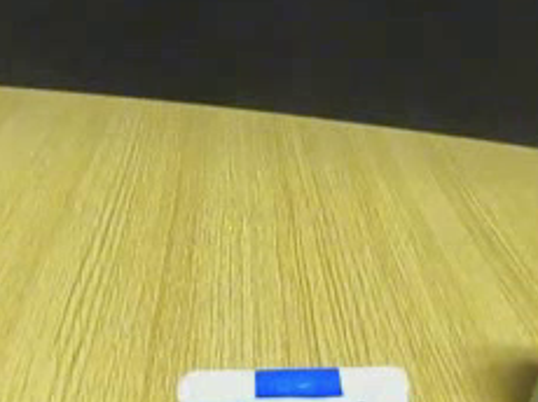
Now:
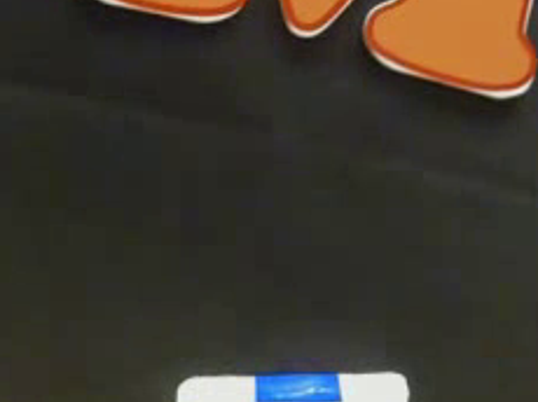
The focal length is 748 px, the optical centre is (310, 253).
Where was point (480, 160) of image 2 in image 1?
out of view
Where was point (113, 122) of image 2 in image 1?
out of view
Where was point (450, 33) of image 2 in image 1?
out of view
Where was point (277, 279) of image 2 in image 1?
out of view
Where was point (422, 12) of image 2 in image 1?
out of view
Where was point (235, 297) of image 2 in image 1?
out of view
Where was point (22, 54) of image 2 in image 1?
out of view
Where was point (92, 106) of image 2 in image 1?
out of view
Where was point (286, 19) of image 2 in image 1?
out of view
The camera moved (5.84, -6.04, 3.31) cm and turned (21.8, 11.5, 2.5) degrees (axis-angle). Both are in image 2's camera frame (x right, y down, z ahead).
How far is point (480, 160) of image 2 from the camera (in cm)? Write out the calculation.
Same point in image 1: out of view, so can't triangulate
Estimated depth ≈ 61.4 cm
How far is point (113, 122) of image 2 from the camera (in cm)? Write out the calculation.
Same point in image 1: out of view, so can't triangulate
Estimated depth ≈ 52.0 cm
